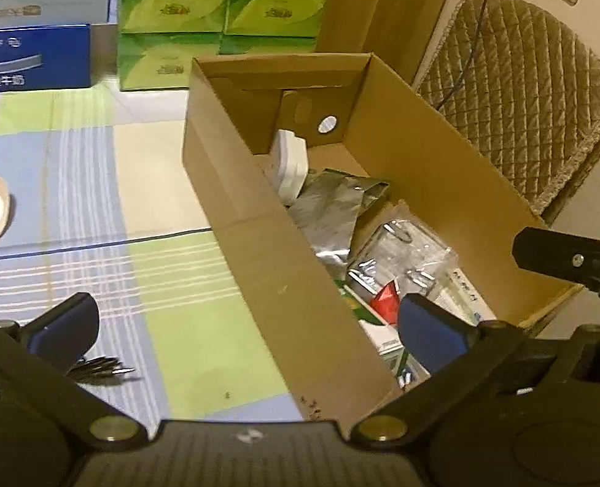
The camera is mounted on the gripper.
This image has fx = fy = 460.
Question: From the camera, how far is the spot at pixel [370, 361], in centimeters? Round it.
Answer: Depth: 23 cm.

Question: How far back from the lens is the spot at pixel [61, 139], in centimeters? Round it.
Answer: I'd estimate 45 cm.

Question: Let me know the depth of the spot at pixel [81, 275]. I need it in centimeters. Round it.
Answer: Roughly 36 cm.

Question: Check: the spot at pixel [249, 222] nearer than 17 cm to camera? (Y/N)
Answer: N

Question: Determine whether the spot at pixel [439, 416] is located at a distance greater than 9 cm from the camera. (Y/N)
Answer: N

